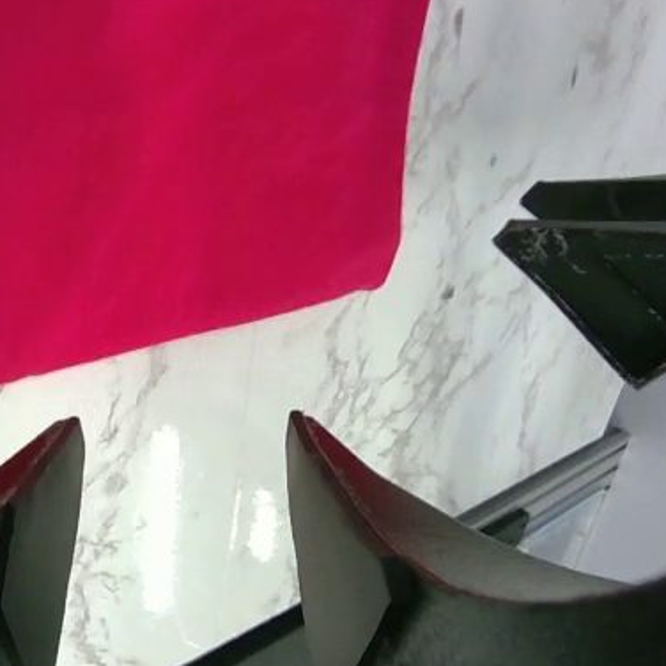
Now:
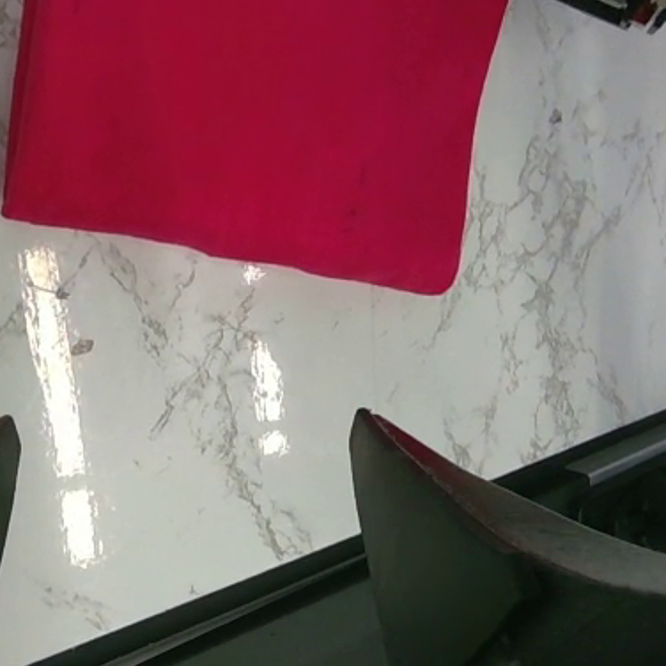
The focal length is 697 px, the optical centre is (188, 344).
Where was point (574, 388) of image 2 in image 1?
hidden
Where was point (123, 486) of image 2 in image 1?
out of view
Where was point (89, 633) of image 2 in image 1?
out of view
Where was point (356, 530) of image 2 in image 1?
[194, 656]
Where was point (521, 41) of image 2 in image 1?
[429, 231]
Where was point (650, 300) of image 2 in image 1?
[500, 419]
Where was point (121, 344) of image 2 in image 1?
out of view
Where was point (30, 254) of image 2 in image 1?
out of view
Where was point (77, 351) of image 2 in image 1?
out of view
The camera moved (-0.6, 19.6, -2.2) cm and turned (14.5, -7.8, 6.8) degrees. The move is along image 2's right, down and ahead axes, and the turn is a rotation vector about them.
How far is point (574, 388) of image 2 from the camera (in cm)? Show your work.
Match in image 1: hidden, so can't triangulate
Depth by eye ≈ 48.7 cm
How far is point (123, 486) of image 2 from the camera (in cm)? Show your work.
Match in image 1: out of view, so can't triangulate
Depth by eye ≈ 32.1 cm
